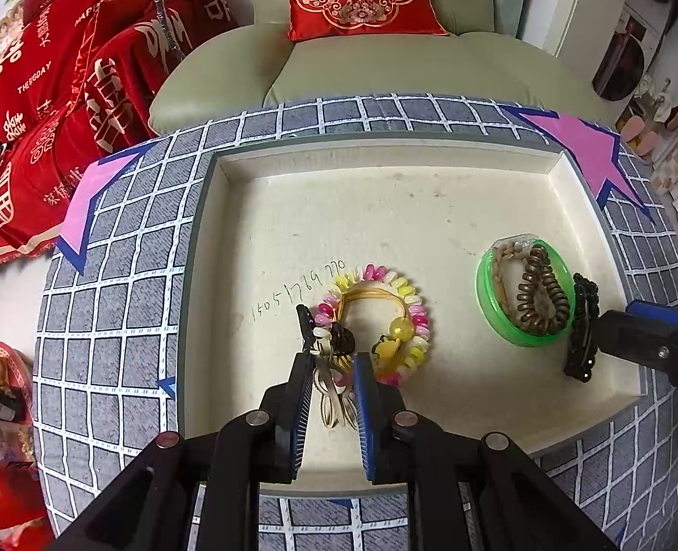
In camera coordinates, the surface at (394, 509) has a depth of 5 inches.
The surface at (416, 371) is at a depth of 6 inches.
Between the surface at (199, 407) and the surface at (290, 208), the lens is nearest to the surface at (199, 407).
